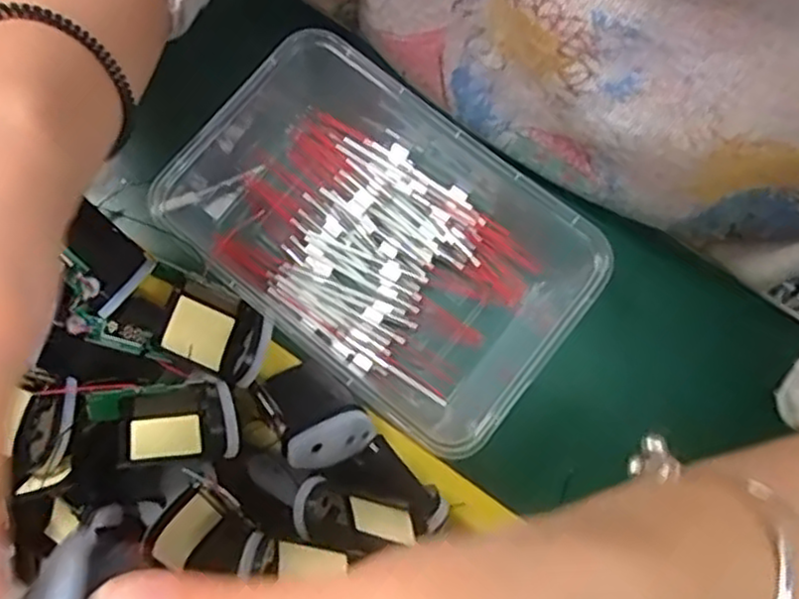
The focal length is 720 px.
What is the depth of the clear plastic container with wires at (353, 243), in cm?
32.1
